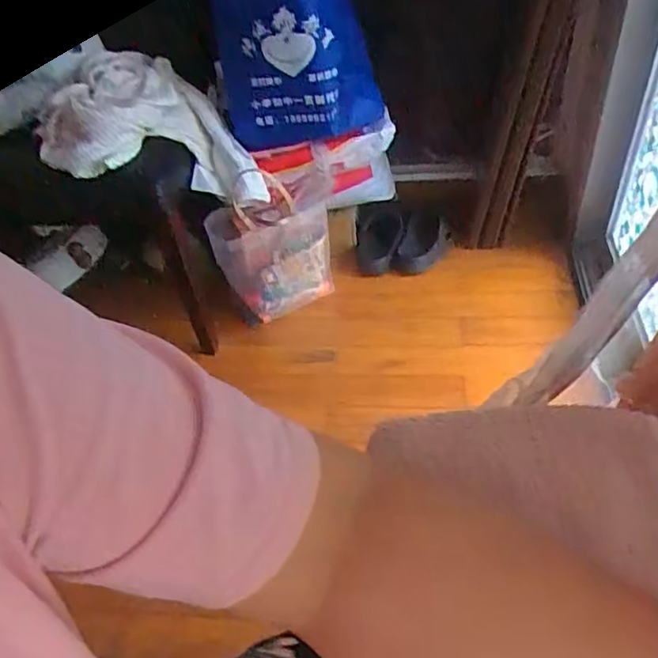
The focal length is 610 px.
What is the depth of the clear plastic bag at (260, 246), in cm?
142.0
